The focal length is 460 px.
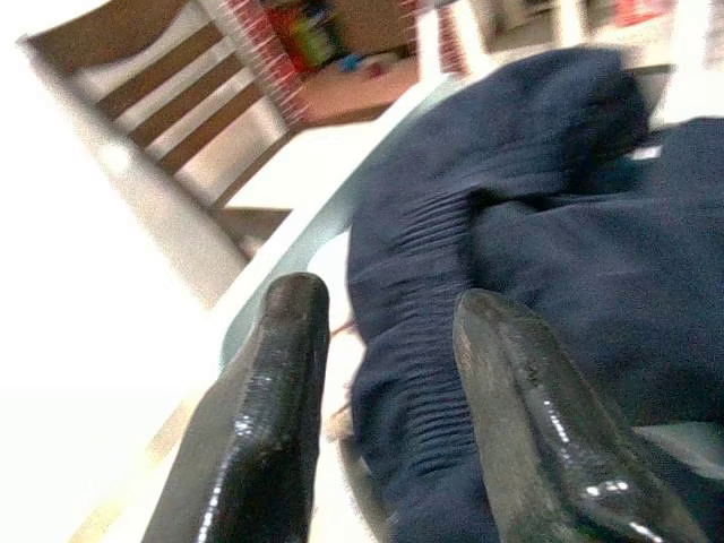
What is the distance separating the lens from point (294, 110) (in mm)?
1187

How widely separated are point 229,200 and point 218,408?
0.981 meters

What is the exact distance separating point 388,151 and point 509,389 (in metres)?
0.351

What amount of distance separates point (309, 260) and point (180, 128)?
2.781 feet

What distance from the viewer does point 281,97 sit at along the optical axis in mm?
1164

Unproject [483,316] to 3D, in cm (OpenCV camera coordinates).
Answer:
(2.2, 0.8, 8.6)

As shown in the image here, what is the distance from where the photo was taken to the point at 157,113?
100.8 centimetres

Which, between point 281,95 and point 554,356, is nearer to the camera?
point 554,356

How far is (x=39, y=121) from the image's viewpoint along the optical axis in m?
0.891

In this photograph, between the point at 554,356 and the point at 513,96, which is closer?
the point at 554,356

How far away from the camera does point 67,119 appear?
0.919 m

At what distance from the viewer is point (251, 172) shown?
1.026m

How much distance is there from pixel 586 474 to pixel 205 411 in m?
0.051

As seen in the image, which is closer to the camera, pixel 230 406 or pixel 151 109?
pixel 230 406

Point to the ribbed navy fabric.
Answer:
(543, 260)

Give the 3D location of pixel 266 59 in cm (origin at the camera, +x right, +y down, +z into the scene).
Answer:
(-25.4, -53.6, 115.2)

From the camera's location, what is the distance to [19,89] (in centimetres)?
86.7

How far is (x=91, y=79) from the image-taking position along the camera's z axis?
0.929 metres
